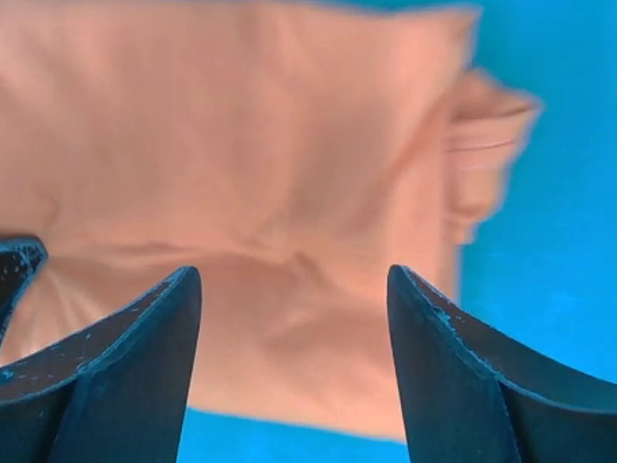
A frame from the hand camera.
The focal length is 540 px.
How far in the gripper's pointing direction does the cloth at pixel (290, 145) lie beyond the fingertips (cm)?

9.0

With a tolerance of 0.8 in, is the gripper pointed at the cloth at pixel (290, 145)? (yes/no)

no

